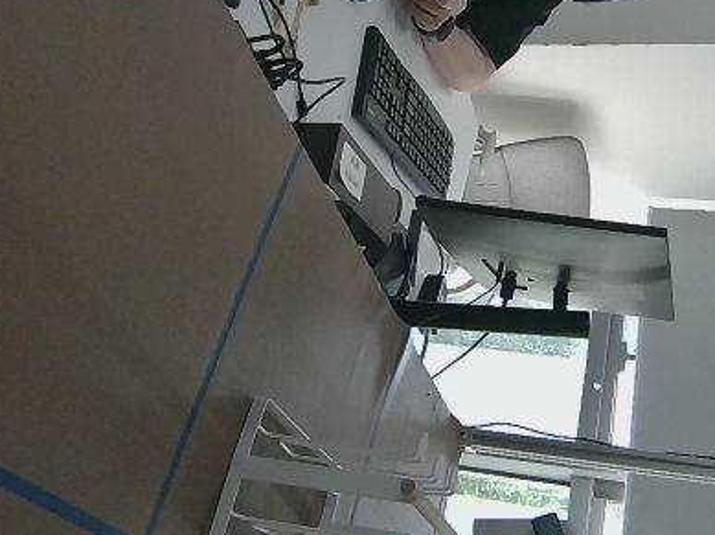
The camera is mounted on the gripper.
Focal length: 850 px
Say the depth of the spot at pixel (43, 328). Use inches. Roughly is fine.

Approximately 22 inches

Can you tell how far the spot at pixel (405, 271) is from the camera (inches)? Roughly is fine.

Approximately 53 inches

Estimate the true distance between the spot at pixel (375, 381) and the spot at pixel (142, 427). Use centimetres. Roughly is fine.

Approximately 47 centimetres

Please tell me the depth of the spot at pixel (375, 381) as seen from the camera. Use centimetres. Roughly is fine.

Approximately 110 centimetres

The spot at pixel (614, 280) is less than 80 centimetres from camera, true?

No

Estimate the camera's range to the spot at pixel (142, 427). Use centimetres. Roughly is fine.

Approximately 66 centimetres

